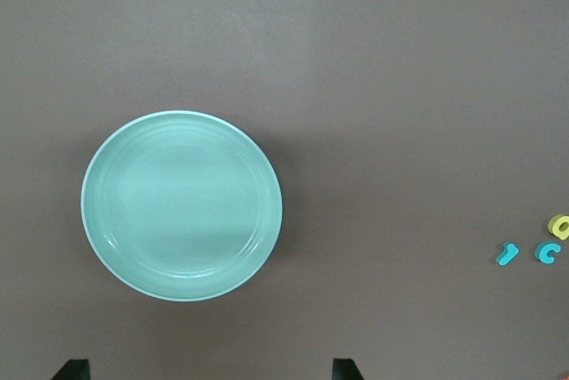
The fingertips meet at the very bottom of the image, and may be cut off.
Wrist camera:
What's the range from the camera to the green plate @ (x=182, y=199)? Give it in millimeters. 427
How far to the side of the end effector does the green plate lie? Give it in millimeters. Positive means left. +48
